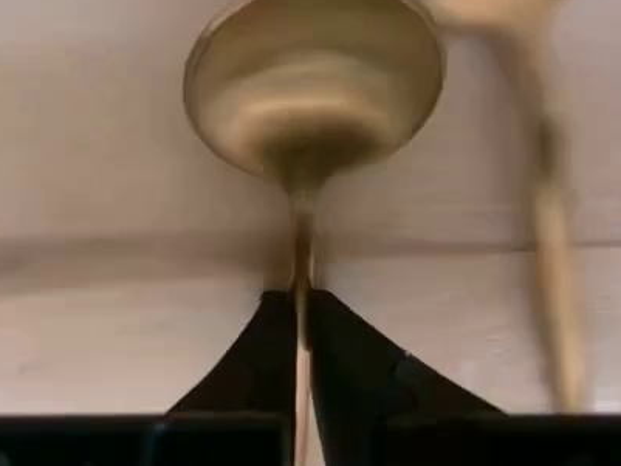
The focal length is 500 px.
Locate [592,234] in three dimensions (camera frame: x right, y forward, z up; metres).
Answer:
(0.057, 0.107, 0.000)

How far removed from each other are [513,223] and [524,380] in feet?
0.142

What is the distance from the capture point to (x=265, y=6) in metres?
0.077

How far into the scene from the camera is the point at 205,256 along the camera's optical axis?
98 millimetres

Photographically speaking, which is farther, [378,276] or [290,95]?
[378,276]

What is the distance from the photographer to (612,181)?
10.2 centimetres

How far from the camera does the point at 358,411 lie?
70 millimetres

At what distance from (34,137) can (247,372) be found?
0.055 metres

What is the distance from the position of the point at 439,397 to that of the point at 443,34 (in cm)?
5.7

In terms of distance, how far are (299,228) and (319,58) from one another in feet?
0.105

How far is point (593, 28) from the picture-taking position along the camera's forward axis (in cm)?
8.6

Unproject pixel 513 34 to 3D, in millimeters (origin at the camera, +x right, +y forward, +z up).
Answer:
(33, 85, 33)

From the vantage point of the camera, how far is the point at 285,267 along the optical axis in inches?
3.99

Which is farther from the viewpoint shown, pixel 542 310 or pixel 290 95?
pixel 542 310

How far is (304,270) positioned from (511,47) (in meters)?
0.054

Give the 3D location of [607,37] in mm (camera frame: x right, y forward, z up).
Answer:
(50, 89, 33)

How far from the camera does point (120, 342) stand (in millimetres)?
105

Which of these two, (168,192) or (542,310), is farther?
(542,310)

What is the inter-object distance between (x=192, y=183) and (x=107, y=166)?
0.016 m

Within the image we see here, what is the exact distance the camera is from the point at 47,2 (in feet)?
0.241

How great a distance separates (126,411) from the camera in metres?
0.115
